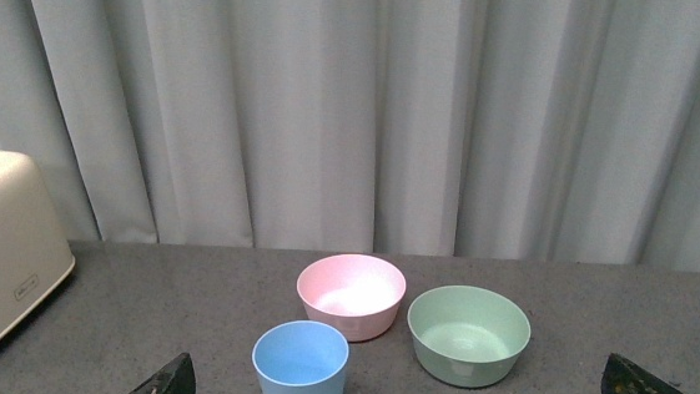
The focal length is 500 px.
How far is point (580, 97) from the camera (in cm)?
61.6
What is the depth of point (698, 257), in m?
0.68
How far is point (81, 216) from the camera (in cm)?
71.2
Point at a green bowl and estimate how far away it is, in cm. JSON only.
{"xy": [469, 331], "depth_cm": 54.4}
